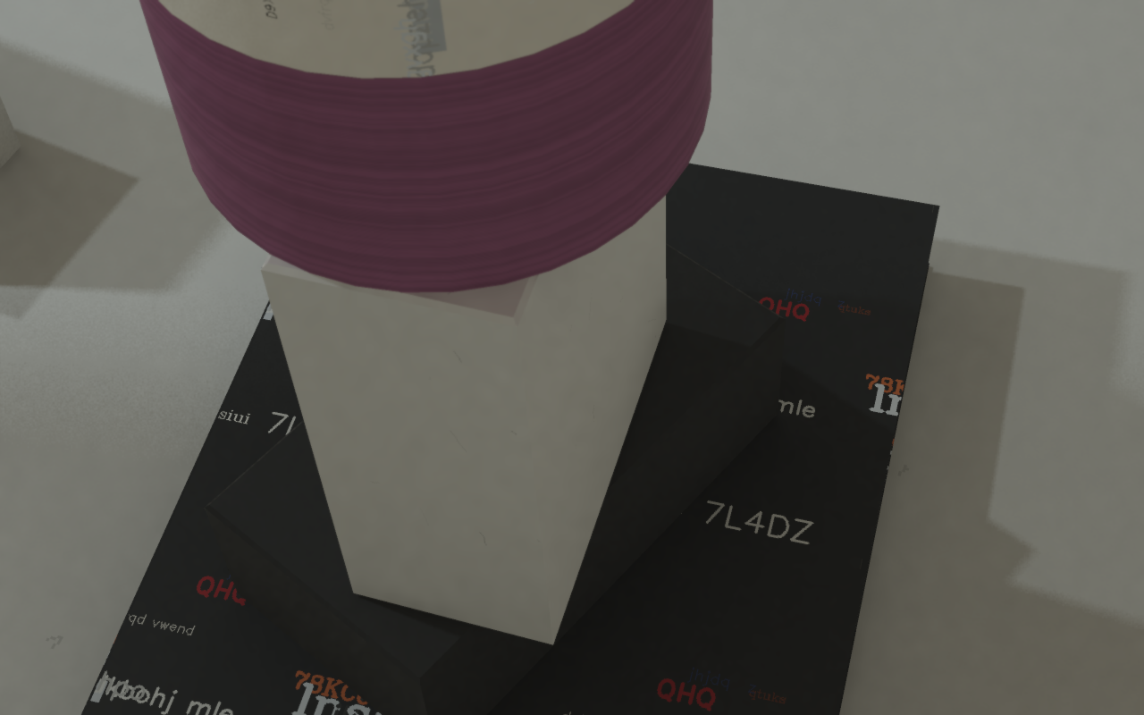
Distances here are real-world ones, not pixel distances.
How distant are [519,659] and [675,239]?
0.111m

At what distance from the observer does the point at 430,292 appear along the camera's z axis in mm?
244

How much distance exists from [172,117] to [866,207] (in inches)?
6.95

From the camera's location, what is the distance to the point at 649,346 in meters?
0.341

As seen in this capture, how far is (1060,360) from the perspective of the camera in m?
0.412

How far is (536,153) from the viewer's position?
0.744ft

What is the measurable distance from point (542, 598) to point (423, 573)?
0.021m

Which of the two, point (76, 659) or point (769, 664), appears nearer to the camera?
point (769, 664)

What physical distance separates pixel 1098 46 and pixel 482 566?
25.0 cm

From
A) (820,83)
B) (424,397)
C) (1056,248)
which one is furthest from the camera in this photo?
(820,83)

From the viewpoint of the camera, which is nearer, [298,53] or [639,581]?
[298,53]

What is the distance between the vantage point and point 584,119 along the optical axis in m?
0.227

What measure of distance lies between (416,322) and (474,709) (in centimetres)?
11.3

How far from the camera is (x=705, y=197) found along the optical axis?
0.416m

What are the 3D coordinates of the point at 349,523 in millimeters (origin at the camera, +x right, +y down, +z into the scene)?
(-36, 27, 301)

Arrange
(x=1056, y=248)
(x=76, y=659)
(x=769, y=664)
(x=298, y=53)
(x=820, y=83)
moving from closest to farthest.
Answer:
1. (x=298, y=53)
2. (x=769, y=664)
3. (x=76, y=659)
4. (x=1056, y=248)
5. (x=820, y=83)

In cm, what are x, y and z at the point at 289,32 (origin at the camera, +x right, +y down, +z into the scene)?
(-3.2, -3.6, 20.9)

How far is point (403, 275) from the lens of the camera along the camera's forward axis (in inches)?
9.51

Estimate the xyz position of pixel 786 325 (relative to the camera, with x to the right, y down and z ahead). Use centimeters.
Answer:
(4.6, -0.7, 39.4)

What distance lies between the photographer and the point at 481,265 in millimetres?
241

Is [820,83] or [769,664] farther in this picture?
[820,83]

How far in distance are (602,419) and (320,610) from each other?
2.41 inches

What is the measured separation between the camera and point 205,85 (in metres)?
0.227
